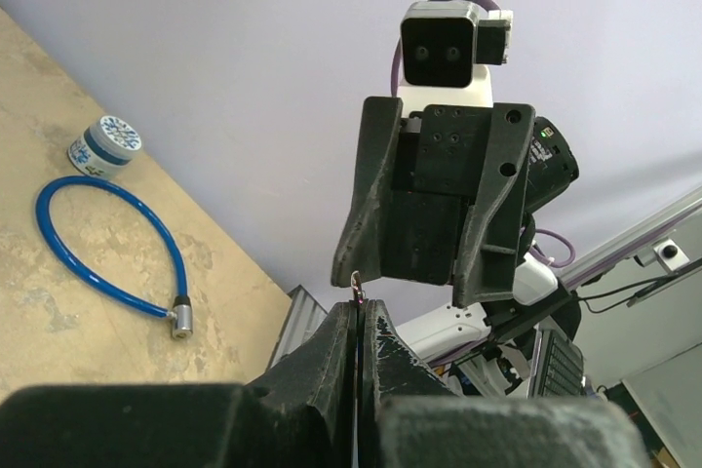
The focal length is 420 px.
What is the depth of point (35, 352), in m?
0.399
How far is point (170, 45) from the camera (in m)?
0.684
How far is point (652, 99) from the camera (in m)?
0.697
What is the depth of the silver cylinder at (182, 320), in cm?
54.4
